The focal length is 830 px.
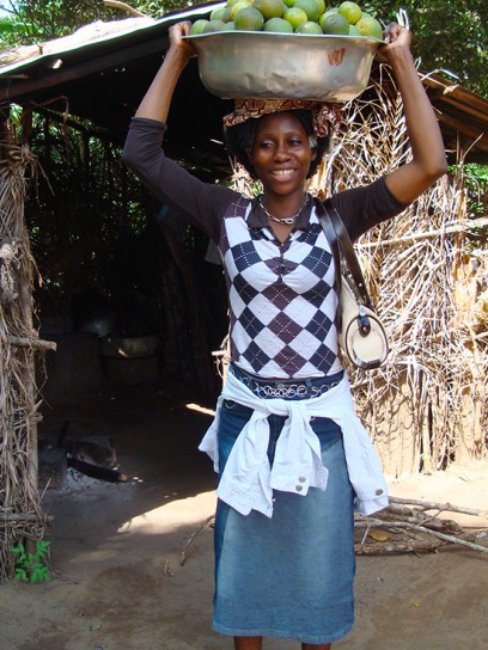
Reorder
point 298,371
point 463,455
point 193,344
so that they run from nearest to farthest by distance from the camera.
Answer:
point 298,371, point 463,455, point 193,344

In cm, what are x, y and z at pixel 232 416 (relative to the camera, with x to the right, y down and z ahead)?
(-3, 27, 243)

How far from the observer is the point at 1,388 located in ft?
12.2

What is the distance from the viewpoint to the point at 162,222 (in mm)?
7760

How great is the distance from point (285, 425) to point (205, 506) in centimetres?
301

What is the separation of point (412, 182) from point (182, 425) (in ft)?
17.0

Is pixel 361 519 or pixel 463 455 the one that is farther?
pixel 463 455

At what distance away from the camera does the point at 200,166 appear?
8346 millimetres

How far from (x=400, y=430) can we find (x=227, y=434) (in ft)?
10.5

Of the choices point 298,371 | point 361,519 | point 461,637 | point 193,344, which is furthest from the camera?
point 193,344

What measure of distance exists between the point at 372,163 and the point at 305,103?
298 centimetres

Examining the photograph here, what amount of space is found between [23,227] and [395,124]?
2.56 meters

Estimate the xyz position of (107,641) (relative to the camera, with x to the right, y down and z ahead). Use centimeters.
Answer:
(-58, 133, 350)

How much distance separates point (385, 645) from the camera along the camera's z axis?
11.2 feet

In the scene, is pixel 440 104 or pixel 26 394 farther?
pixel 440 104

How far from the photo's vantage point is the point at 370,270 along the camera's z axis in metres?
5.22

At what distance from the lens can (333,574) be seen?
2.40 m

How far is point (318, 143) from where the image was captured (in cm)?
243

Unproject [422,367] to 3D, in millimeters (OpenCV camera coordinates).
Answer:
(1154, 273, 5377)

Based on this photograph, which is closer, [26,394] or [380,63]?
[26,394]

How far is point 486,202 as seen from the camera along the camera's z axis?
21.0ft

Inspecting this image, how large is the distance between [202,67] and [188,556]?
9.48 feet

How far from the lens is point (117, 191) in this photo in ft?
28.2
